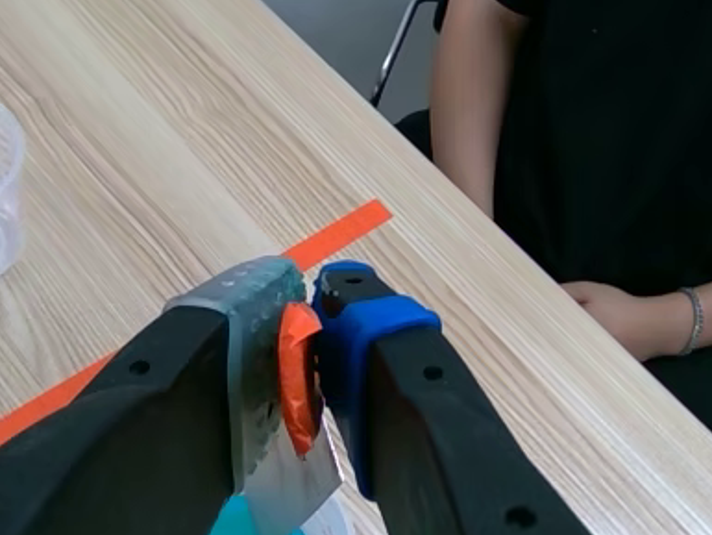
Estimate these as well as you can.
1. How long would a straight line from the spot at x=553, y=330 to the spot at x=106, y=149 be? Give it in millimeters.
Looks like 340 millimeters.
2. which of the spot at x=335, y=228 and the spot at x=520, y=124 does the camera see from farther away
The spot at x=520, y=124 sits farther back.
3. Give me the depth of the spot at x=553, y=330. Give it in millimeters.
Looks like 511 millimeters.
4. Quick one: depth of the spot at x=106, y=149? Give it in millimeters.
The spot at x=106, y=149 sits about 511 millimeters away.
5. Is the spot at x=446, y=300 more distant from the camera than 800 millimeters? Write 1 for yes and 0 for no.
0
6. which of the spot at x=126, y=298 and the spot at x=494, y=49 does the camera see from farther away
It would be the spot at x=494, y=49.
